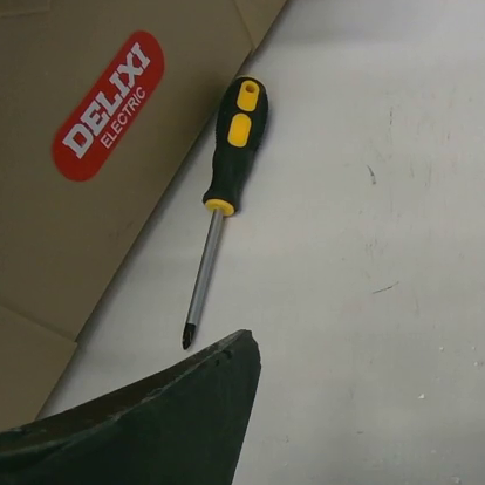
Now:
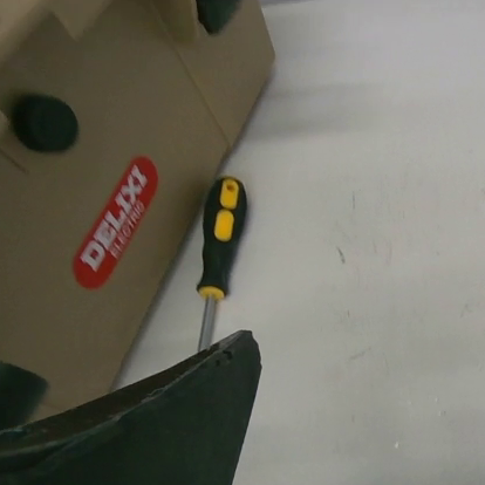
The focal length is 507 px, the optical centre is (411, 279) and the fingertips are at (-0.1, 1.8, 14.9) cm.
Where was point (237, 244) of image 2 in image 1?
[254, 154]
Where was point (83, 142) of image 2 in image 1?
[70, 1]
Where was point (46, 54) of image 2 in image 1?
out of view
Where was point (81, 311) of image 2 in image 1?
[63, 206]
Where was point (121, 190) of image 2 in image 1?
[117, 68]
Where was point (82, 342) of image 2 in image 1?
[63, 244]
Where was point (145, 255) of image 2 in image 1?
[147, 155]
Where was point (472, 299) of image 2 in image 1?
out of view
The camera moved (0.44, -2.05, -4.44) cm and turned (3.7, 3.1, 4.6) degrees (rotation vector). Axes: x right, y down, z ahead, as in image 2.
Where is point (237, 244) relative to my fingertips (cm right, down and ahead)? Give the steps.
Match in image 1: (254, 154)
Lens distortion: small
Corrected for the turn = (254, 154) rotated by (-3.7, -3.1, -4.6) degrees = (217, 200)
Shift in y = 200 - 244 = -44 px
Pixels from centre = 200 - 279 = -79 px
Depth = (focal length * move down - pixels from centre * move ahead) / shift = (507 * (-2.05) - (-79) * (-4.44)) / (-44) = (-1039.35 - 350.76) / (-44) = -1390.11 / (-44) = 31.6 cm
Right of the camera = (x - centre x) * depth / focal length = (237 - 411) * 31.6 / 507 = -10.8 cm
Down from the camera = (y - centre y) * depth / focal length = (244 - 279) * 31.6 / 507 = -2.2 cm
Offset = (right, down, depth) - fingertips = (-10.8, -2.2, 31.6) - (-0.1, 1.8, 14.9) = (-10.7, -4.0, 16.7) cm
Between the fingers? no
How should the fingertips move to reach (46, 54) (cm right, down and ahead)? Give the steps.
Match in image 1: out of view, so can't triangulate
Depth by eye ≈ 20.4 cm
Right of the camera ≈ -14.9 cm
Down from the camera ≈ -9.2 cm
Offset = (right, down, depth) - fingertips = (-14.9, -9.2, 20.4) - (-0.1, 1.8, 14.9) = (-14.8, -11.0, 5.5) cm
Between the fingers? no
